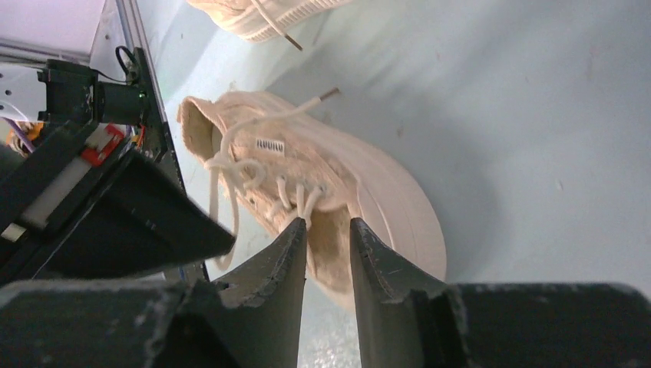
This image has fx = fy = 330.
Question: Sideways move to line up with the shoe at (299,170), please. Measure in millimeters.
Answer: left by 19

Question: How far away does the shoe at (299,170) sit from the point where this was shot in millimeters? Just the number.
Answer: 225

